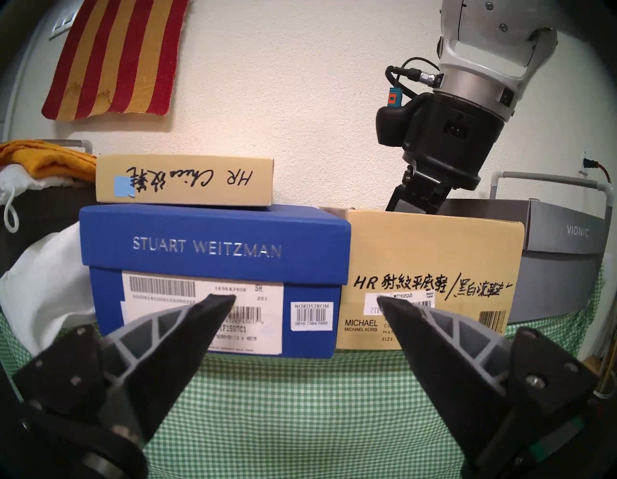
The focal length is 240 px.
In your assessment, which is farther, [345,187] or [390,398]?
[345,187]

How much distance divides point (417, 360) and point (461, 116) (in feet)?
0.639

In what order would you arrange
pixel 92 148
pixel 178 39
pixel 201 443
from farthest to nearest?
1. pixel 92 148
2. pixel 178 39
3. pixel 201 443

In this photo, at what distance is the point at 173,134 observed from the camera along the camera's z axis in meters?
0.435

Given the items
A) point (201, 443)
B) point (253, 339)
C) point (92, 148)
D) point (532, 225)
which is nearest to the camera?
point (253, 339)

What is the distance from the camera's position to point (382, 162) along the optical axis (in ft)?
1.557

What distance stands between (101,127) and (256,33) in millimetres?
379

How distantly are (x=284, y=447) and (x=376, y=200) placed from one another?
44.2cm

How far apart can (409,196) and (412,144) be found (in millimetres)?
52

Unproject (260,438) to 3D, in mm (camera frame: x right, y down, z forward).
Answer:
(-46, 198, 205)

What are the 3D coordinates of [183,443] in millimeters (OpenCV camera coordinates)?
(-131, 217, 202)

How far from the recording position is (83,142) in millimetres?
368

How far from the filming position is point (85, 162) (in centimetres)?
20.5

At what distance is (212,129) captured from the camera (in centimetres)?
43.8

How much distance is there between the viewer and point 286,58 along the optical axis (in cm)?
41.6

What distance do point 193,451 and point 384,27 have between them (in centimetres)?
74.7

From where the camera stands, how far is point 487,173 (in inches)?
19.52

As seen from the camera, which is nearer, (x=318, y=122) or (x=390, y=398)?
(x=390, y=398)

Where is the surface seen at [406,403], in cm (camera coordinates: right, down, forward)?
(9.8, 16.1, 20.6)

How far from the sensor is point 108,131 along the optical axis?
42.2 cm

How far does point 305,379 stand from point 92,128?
0.630 m

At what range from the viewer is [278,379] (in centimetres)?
19.4
